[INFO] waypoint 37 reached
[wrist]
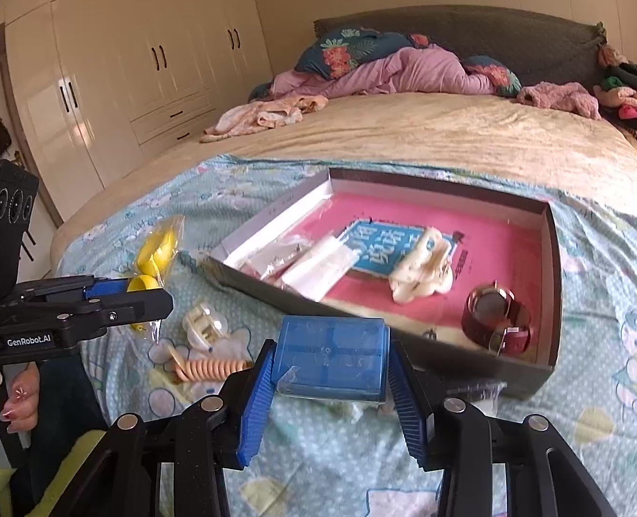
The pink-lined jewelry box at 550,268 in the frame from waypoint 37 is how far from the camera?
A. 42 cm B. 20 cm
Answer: B
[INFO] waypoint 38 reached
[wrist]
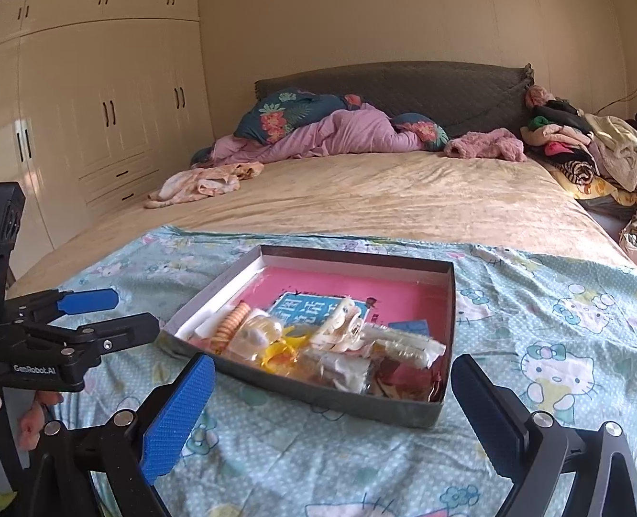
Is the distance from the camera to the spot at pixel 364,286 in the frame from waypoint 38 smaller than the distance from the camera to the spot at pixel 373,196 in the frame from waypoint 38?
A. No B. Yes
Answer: B
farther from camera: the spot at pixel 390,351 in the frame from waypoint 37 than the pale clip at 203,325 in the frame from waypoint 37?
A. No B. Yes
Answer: A
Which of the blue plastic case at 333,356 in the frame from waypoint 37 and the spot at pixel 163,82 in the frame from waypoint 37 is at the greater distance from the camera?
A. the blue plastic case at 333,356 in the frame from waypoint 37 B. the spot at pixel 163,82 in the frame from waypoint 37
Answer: B
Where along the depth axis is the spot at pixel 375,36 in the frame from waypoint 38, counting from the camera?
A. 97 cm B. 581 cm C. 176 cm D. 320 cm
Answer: C
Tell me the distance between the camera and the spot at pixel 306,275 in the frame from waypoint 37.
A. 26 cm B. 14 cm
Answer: A
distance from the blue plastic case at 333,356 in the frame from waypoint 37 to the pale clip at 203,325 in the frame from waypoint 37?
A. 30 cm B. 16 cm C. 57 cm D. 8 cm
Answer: B
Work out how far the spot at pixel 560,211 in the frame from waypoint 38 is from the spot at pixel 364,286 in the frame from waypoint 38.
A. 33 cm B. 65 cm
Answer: B
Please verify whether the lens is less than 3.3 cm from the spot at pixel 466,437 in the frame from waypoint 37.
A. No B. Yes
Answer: A
